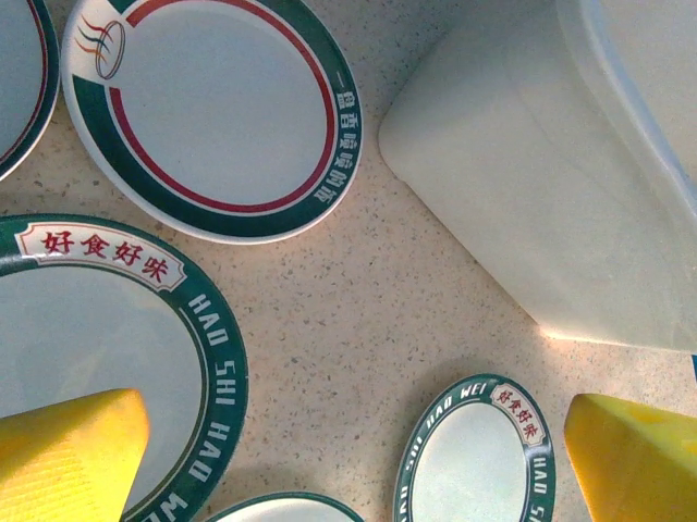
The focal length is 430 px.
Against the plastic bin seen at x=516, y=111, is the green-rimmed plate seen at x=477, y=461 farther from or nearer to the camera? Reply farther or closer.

farther

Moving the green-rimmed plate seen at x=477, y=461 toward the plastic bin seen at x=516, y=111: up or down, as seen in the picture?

up

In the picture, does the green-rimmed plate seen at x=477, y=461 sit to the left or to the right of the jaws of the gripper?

right

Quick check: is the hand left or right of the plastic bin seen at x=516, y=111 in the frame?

left

